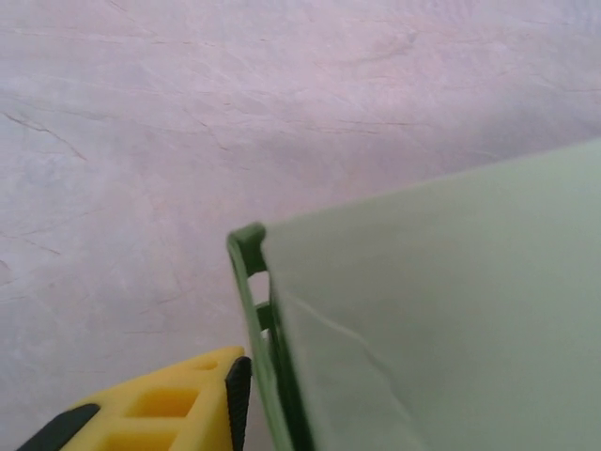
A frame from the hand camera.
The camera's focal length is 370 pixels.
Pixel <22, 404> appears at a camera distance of 0.12 meters.
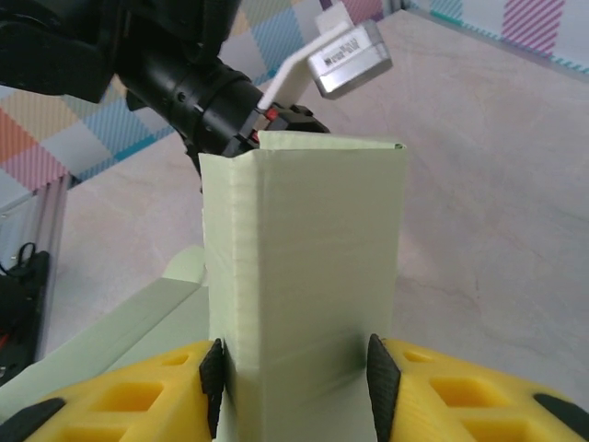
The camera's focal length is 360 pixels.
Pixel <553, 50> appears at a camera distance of 0.46 meters.
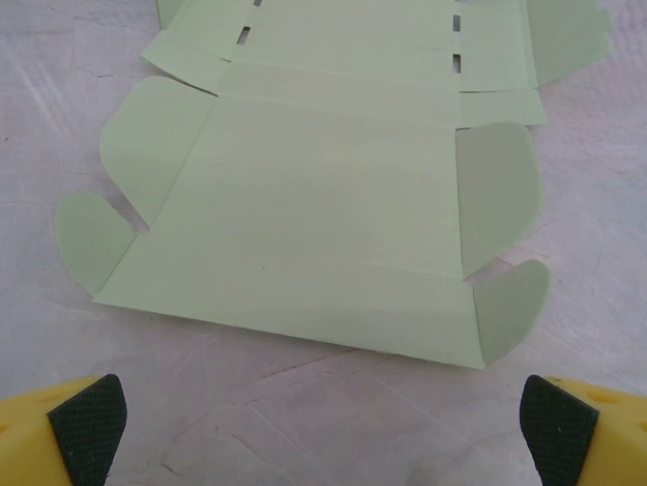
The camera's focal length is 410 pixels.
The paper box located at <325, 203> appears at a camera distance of 0.20 meters.
